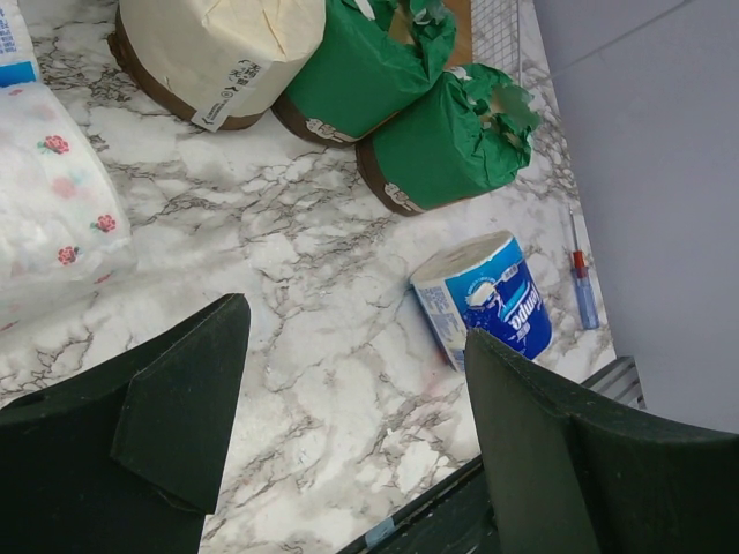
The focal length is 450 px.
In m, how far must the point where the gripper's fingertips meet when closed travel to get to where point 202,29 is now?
0.215

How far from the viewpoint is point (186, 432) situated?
0.332 ft

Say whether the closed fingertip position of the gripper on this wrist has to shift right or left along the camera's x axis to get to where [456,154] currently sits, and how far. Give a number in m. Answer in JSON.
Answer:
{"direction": "right", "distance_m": 0.076}

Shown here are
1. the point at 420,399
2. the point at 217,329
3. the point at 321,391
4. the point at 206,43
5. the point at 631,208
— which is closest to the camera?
the point at 217,329

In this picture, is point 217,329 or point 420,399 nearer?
point 217,329

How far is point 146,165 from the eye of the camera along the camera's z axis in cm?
32.7

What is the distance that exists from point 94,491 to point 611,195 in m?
0.802

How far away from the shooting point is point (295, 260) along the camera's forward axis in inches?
15.48

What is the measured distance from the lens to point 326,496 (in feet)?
1.247

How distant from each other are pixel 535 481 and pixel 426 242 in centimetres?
42.2

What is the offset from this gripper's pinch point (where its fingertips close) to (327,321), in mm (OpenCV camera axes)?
(-34, 16, 256)

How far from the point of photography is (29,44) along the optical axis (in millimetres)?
225

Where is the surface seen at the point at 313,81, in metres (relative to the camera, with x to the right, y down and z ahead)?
(-0.047, -0.158, 0.355)

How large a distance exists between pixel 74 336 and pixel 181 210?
0.372 feet

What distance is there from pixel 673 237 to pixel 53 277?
0.759 m

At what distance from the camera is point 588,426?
2.64 inches

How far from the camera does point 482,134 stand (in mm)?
387

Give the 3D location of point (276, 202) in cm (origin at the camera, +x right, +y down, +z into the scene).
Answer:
(-8.3, -6.9, 39.0)

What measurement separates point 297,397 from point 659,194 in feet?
2.033

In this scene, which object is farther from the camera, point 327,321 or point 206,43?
point 327,321

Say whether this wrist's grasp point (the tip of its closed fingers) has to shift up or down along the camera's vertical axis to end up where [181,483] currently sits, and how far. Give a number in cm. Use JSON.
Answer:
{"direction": "down", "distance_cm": 2.5}

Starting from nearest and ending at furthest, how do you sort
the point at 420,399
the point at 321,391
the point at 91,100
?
the point at 91,100
the point at 321,391
the point at 420,399

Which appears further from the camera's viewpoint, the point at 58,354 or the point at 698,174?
the point at 698,174

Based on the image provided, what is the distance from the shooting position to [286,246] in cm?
39.0

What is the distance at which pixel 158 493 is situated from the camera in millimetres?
89

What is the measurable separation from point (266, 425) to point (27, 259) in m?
0.211

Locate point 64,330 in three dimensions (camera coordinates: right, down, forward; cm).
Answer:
(-19.5, 3.0, 28.3)
